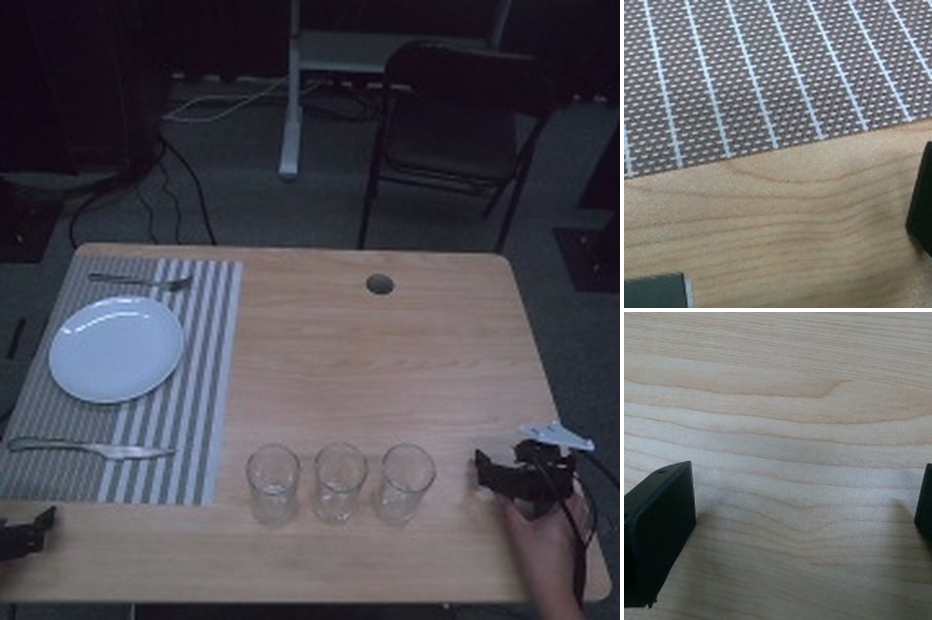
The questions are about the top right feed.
What's the distance between the spot at (780, 133) and the mat located at (737, 71)?
=> 2.2 centimeters
is the camera less than 20 centimeters away from the mat located at (737, 71)
(Y/N)
=> Y
Determine the distance from the spot at (758, 274) to the spot at (882, 158).
=> 4.5 centimeters
If I'm looking through this camera, how far away is the spot at (758, 274)?
=> 9.3 centimeters
